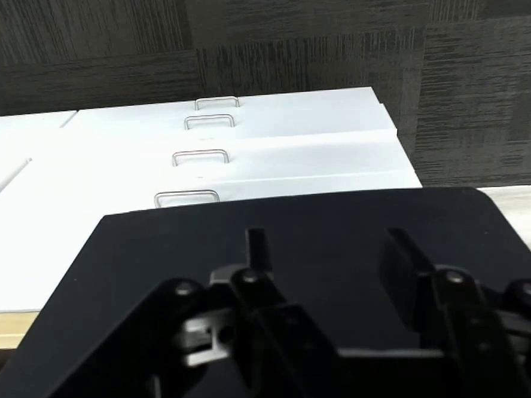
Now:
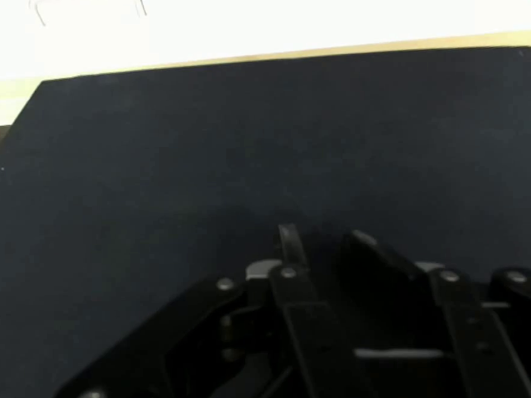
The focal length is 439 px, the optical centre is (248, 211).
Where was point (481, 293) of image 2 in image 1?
on the gripper
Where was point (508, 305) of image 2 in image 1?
on the gripper
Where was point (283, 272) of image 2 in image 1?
on the gripper
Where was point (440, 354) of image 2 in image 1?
on the gripper
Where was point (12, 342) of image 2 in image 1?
out of view
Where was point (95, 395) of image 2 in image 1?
on the gripper
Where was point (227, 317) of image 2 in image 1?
on the gripper
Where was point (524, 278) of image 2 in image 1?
on the gripper
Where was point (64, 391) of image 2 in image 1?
on the gripper
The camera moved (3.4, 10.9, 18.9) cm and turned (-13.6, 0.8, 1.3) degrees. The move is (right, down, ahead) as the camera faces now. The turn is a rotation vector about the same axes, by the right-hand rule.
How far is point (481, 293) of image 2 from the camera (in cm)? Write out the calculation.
Same point in image 1: it moves with the camera, so can't triangulate
Estimated depth ≈ 11.8 cm
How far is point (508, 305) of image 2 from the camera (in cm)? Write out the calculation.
Same point in image 1: it moves with the camera, so can't triangulate
Estimated depth ≈ 11.4 cm
